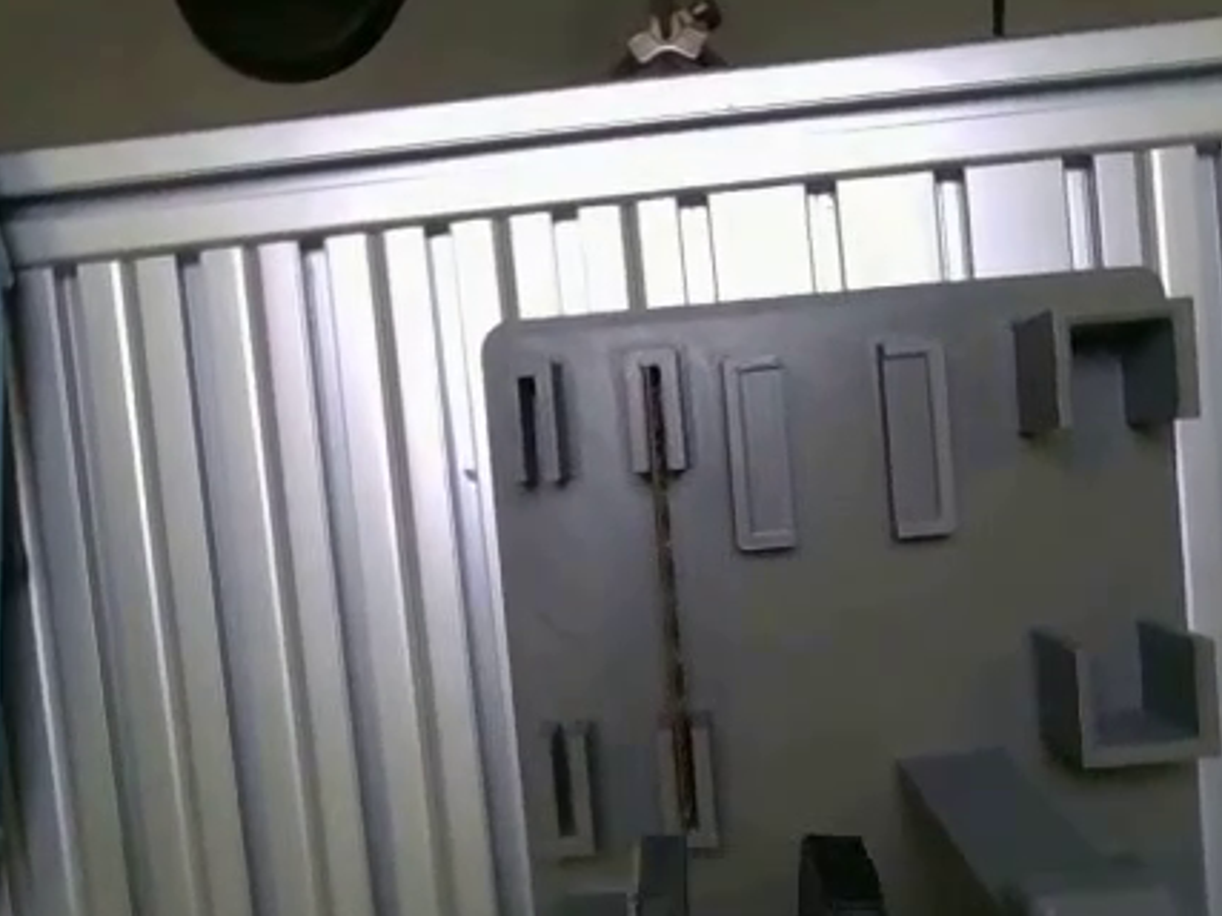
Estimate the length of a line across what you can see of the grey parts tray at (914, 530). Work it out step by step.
Actual size ~ 20.6 cm
Edge pixels: (510, 663), (1184, 617)
Size in pixels = sqrt((1184 - 510)**2 + (663 - 617)**2) = 676 px
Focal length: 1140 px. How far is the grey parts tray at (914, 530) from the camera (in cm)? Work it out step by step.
Depth = focal length * actual size / size in pixels = 1140 * 20.6 / 676 = 34.7 cm
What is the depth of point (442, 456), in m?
0.354
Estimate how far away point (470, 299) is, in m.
0.350
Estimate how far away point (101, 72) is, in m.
1.157
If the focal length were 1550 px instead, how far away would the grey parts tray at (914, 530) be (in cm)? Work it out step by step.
Depth = focal length * actual size / size in pixels = 1550 * 20.6 / 676 = 47.2 cm
